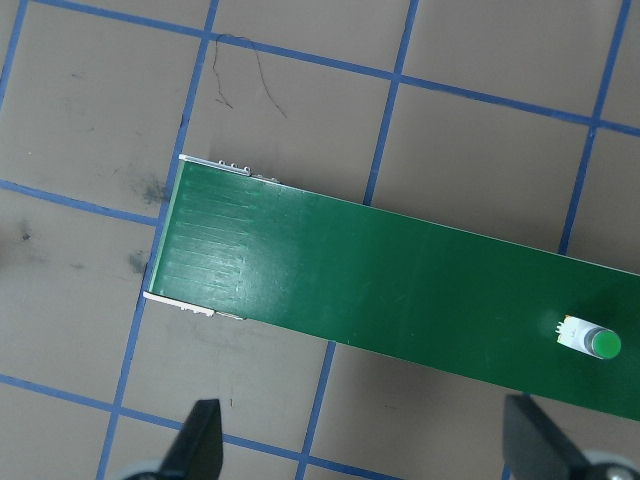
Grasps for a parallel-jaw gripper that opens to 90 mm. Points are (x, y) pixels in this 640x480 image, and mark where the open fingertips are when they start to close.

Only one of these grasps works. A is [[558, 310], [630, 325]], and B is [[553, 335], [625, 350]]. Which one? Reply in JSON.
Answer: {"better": "B", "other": "slips"}

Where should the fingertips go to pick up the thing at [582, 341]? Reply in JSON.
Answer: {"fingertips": [[579, 361], [596, 313]]}

